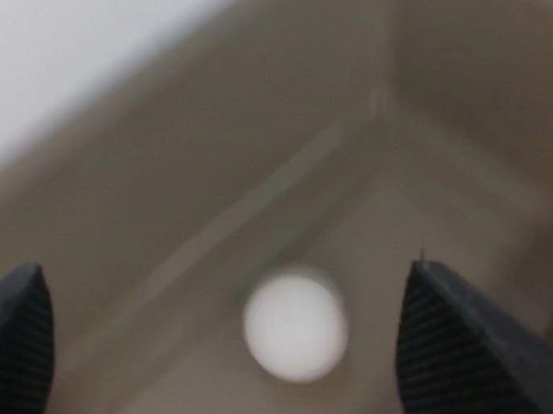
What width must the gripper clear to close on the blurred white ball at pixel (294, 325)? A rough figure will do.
It's about 4 centimeters across.

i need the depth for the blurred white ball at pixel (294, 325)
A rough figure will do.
The camera is 28 centimeters from the blurred white ball at pixel (294, 325).

